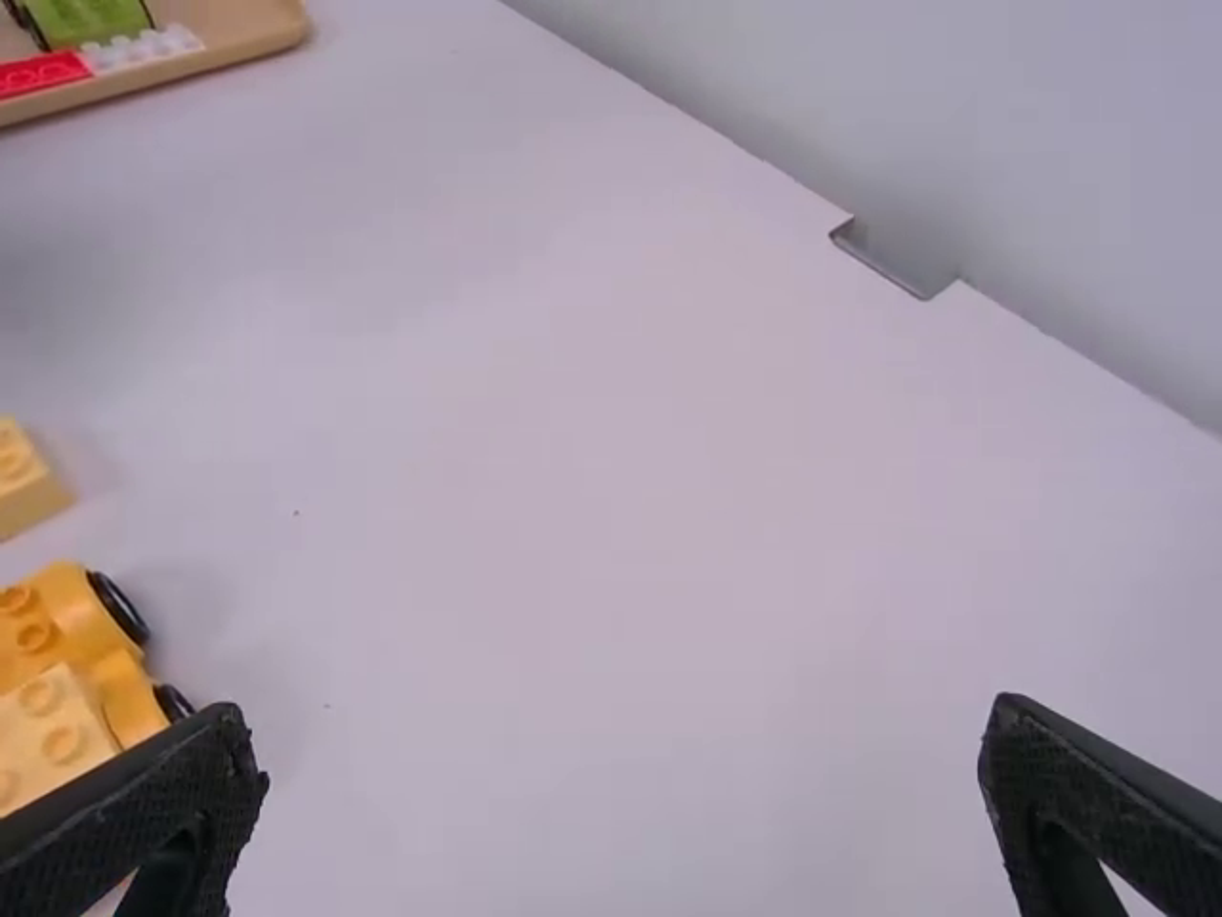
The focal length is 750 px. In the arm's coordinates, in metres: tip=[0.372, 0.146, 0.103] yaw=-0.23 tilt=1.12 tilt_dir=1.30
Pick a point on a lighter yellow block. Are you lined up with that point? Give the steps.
Lighter yellow block: at (35, 495)
Spot straight below the gripper: (579, 906)
Offset right in the picture ~ -0.192 m
Offset up in the picture ~ 0.118 m
Picture right, in the arm's axes = (cos(yaw), sin(yaw)) = (cos(-0.23), sin(-0.23)) = (0.974, -0.228)
Picture up, in the arm's axes = (-sin(yaw), cos(yaw)) = (0.228, 0.974)
Move = offset right * picture right + offset up * picture up = -0.192 * (0.974, -0.228) + 0.118 * (0.228, 0.974) = (-0.160, 0.159) m
Target = tip + move = (0.372, 0.146) + (-0.160, 0.159) = (0.212, 0.305) m
Distance to move = sqrt((-0.160)**2 + 0.159**2) = 0.226 m
Lined up (within 0.02 m)? 0.226 >= 0.02, so no
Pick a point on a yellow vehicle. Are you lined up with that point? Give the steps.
Yellow vehicle: at (83, 702)
Spot straight below the gripper: (579, 906)
Offset right in the picture ~ -0.131 m
Offset up in the picture ~ 0.039 m
Picture right, in the arm's axes = (cos(yaw), sin(yaw)) = (cos(-0.23), sin(-0.23)) = (0.974, -0.228)
Picture up, in the arm's axes = (-sin(yaw), cos(yaw)) = (0.228, 0.974)
Move = offset right * picture right + offset up * picture up = -0.131 * (0.974, -0.228) + 0.039 * (0.228, 0.974) = (-0.119, 0.068) m
Target = tip + move = (0.372, 0.146) + (-0.119, 0.068) = (0.253, 0.214) m
Distance to move = sqrt((-0.119)**2 + 0.068**2) = 0.137 m
Lined up (within 0.02 m)? 0.137 >= 0.02, so no
